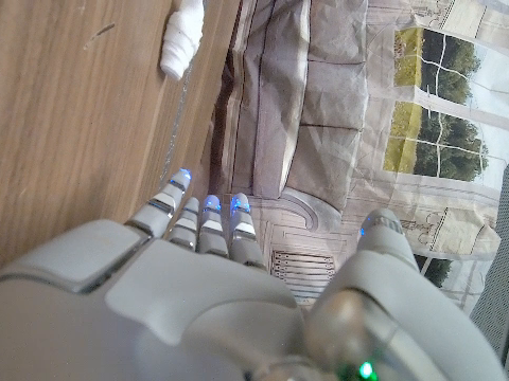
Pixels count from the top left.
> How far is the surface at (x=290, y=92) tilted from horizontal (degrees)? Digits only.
70
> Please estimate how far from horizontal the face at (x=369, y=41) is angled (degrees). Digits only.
70
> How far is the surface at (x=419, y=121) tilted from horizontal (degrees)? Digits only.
79
